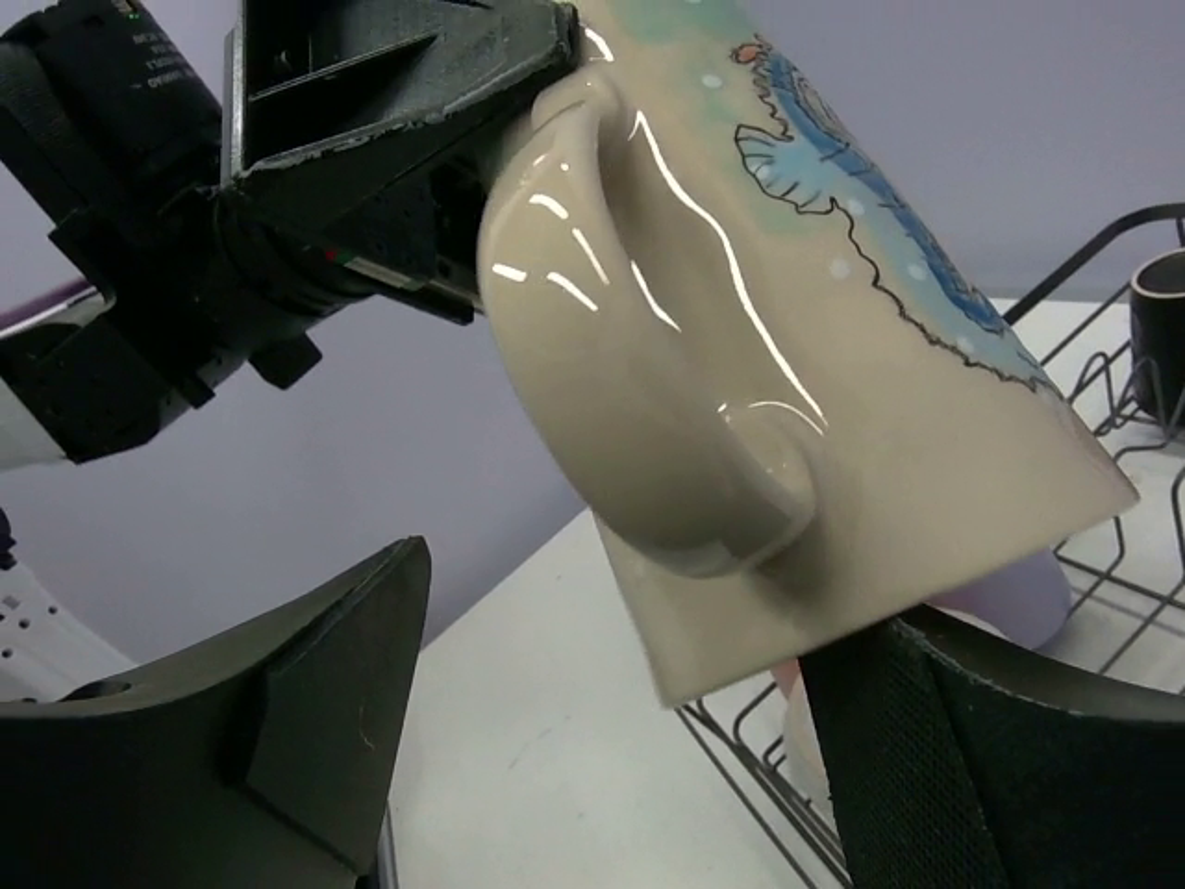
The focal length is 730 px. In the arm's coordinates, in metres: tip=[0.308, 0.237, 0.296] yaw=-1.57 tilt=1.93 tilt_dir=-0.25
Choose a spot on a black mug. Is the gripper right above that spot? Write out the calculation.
Black mug: at (1158, 286)
Going straight down, the gripper lands: below the image
Error right in the image ≈ 0.246 m
Error up in the image ≈ 0.264 m
Image right, in the arm's axes = (cos(yaw), sin(yaw)) = (cos(-1.57), sin(-1.57)) = (0.001, -1.000)
Image up, in the arm's axes = (-sin(yaw), cos(yaw)) = (1.000, 0.001)
Move = error right × image right + error up × image up = 0.246 × (0.001, -1.000) + 0.264 × (1.000, 0.001) = (0.264, -0.246) m
Goal = tip + move = (0.308, 0.237) + (0.264, -0.246) = (0.572, -0.009) m
Length of the move = √(0.264² + (-0.246)²) = 0.361 m
Lined up (within 0.02 m)? 0.361 ≥ 0.02, so no
